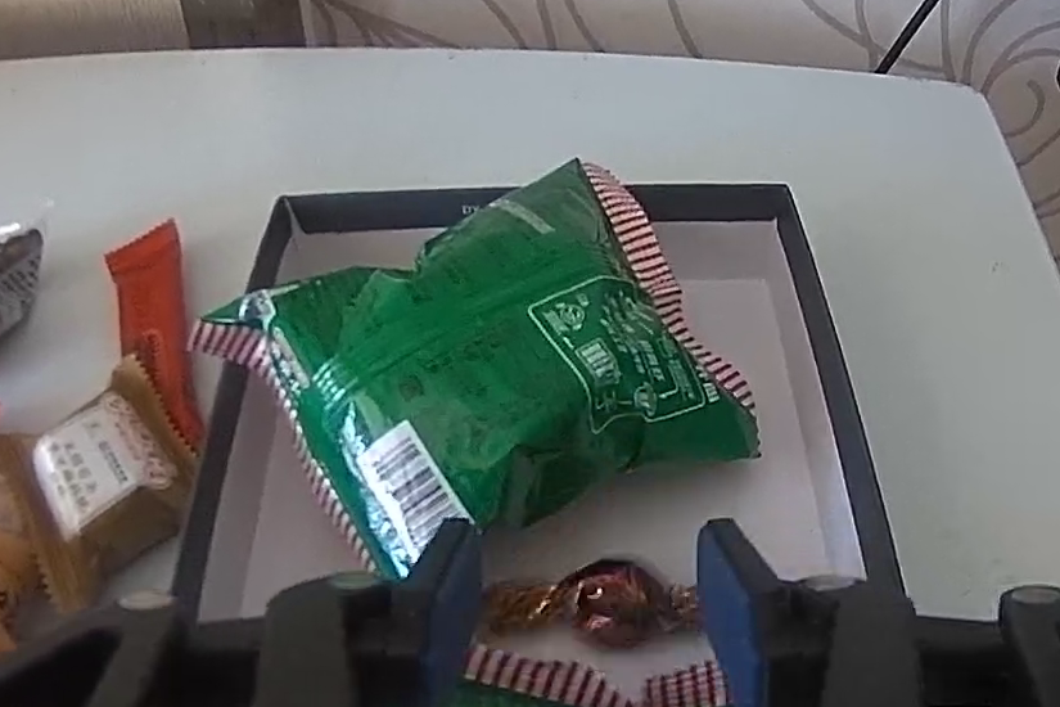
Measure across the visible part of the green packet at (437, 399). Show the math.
Actual size ≈ 10.8 cm
Edge pixels: (304, 454), (681, 300)
Size in pixels = √((681 - 304)² + (454 - 300)²) = 407 px
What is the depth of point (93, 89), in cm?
41.7
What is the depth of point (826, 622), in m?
0.086
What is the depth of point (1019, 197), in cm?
36.2
